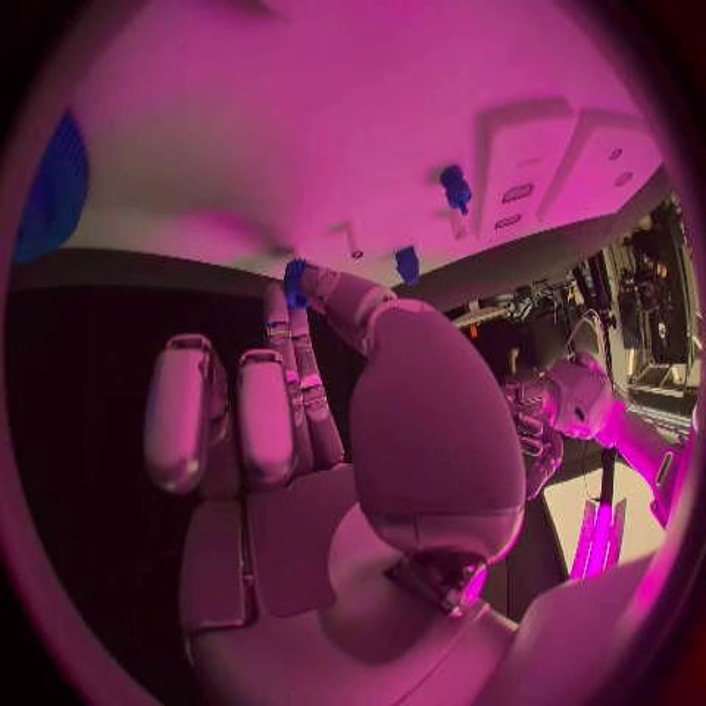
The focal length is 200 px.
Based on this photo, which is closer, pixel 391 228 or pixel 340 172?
pixel 340 172

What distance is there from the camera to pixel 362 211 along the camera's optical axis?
4.10 inches

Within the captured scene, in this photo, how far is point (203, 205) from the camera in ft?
0.211

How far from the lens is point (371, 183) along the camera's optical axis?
0.085 m

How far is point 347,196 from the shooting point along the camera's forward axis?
0.297 feet

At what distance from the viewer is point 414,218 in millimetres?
118

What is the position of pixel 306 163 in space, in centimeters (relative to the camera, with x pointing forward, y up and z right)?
(6.7, 6.3, -1.8)

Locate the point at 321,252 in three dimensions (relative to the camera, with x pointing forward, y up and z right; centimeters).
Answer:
(13.5, 5.8, -2.0)

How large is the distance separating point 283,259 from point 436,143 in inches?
4.29

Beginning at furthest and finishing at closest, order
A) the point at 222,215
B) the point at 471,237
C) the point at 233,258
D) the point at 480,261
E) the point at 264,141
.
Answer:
the point at 480,261 > the point at 471,237 > the point at 233,258 > the point at 222,215 > the point at 264,141

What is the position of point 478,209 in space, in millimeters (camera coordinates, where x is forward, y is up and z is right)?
(108, 81, 92)

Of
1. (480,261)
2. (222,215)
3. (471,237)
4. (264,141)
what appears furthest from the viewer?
(480,261)

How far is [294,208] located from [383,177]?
4.6 centimetres

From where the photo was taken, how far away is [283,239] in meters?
0.109

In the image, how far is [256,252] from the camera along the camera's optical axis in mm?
111

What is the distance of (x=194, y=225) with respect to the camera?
0.071m

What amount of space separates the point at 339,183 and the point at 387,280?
0.146 metres

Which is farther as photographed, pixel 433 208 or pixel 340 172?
pixel 433 208

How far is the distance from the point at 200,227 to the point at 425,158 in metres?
0.113

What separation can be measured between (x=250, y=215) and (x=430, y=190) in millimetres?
99

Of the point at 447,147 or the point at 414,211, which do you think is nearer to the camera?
the point at 447,147

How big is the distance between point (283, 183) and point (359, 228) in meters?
0.060

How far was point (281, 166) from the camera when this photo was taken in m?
0.064
